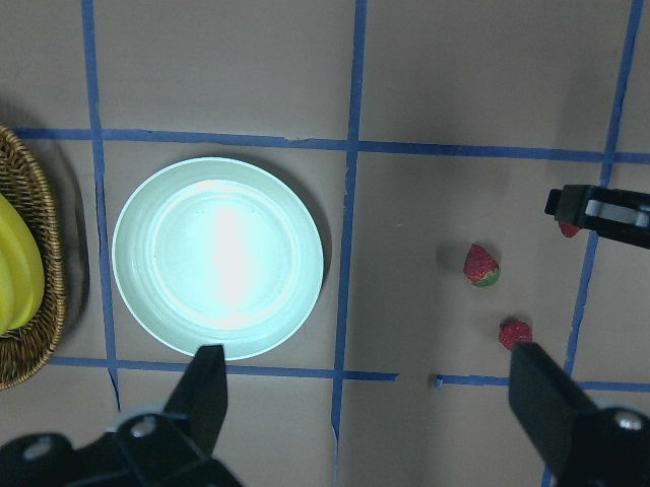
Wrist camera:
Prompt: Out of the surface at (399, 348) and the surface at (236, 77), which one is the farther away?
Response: the surface at (399, 348)

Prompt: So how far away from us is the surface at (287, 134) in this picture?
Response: 43.7 cm

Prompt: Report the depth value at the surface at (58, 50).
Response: 42.1 cm

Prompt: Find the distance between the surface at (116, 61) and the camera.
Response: 42.3 cm

